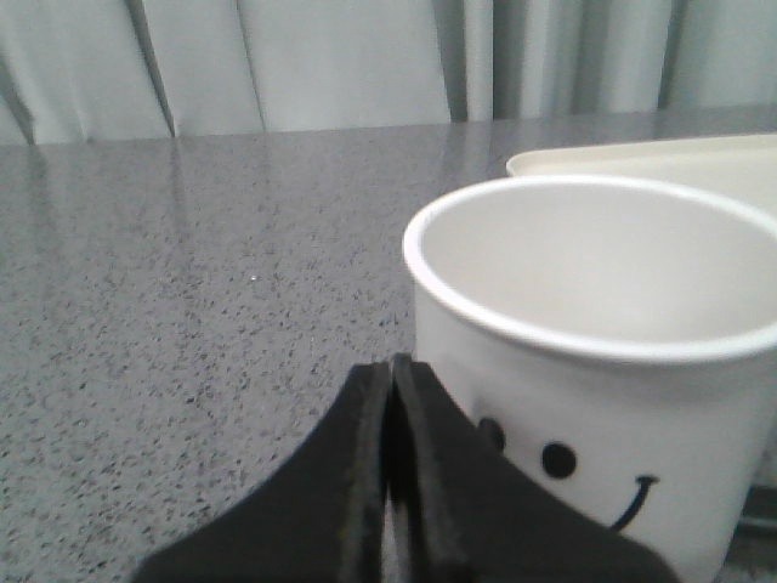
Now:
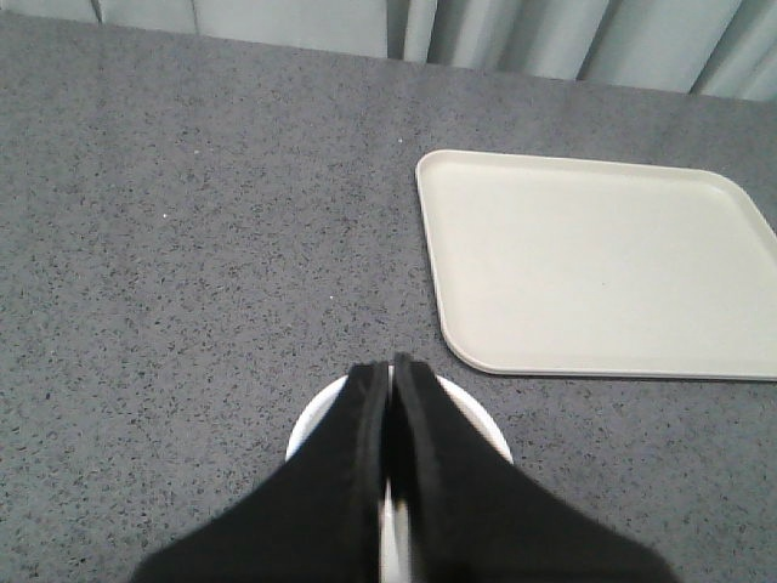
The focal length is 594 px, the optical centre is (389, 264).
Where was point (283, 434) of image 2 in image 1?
hidden
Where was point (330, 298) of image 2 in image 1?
hidden
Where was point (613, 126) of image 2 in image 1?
[720, 125]
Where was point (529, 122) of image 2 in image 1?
[622, 134]
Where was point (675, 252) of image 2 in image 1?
out of view
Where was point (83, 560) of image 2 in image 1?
[102, 563]
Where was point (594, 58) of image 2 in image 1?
[671, 91]
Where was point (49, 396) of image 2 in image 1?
[83, 386]
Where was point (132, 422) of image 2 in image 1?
[189, 400]
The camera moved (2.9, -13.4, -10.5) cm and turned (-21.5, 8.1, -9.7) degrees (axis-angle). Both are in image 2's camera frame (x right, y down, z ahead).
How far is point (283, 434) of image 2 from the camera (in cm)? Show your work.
Match in image 1: hidden, so can't triangulate
Depth by eye ≈ 33.1 cm
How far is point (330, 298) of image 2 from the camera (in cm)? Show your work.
Match in image 1: hidden, so can't triangulate
Depth by eye ≈ 39.9 cm
